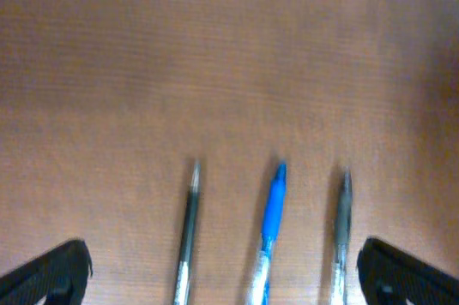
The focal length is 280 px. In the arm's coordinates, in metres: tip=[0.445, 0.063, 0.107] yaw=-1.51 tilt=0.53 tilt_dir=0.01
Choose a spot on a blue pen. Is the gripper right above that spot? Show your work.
Blue pen: pixel (259, 287)
Going straight down, the gripper lands at: (222, 210)
Error right in the image ≈ 0.028 m
Error up in the image ≈ -0.056 m
Image right, in the arm's axes = (cos(yaw), sin(yaw)) = (cos(-1.51), sin(-1.51)) = (0.061, -0.998)
Image up, in the arm's axes = (-sin(yaw), cos(yaw)) = (0.998, 0.061)
Move = error right × image right + error up × image up = 0.028 × (0.061, -0.998) + (-0.056) × (0.998, 0.061) = (-0.054, -0.031) m
Goal = tip + move = (0.445, 0.063) + (-0.054, -0.031) = (0.391, 0.032) m
Distance to move = √((-0.054)² + (-0.031)²) = 0.062 m
Lined up (within 0.02 m)? 0.062 ≥ 0.02, so no
